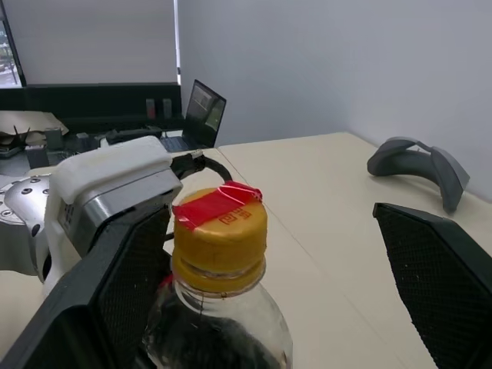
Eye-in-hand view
Question: Give the laptop's coordinates in the camera frame, in mm, with axes x right, y up, z backward.
Answer: [-96, 237, -894]

